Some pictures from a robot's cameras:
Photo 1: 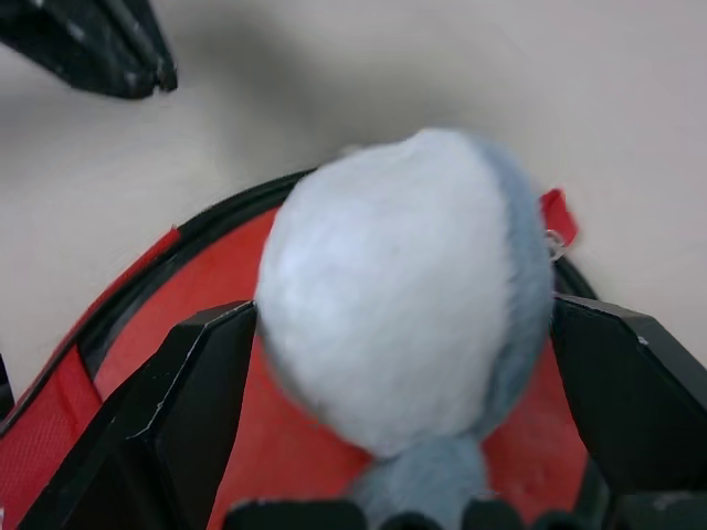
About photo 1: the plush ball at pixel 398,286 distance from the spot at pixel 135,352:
11.0 centimeters
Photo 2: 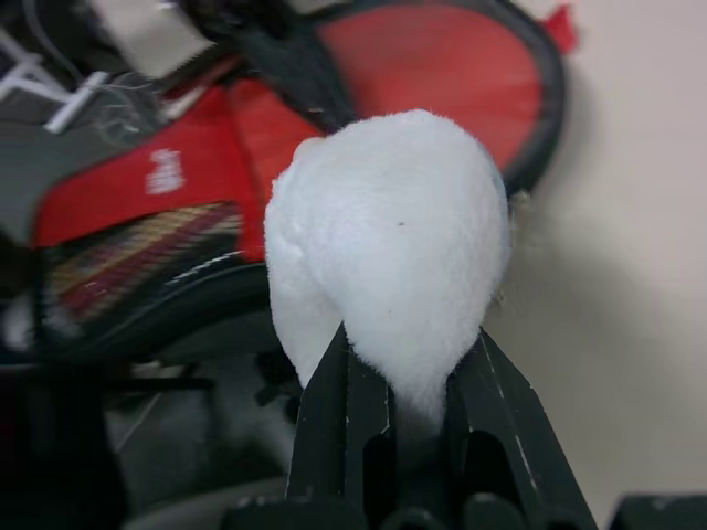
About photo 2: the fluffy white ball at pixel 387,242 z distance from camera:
6.6 centimeters
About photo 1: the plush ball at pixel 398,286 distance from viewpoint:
7.9 centimeters
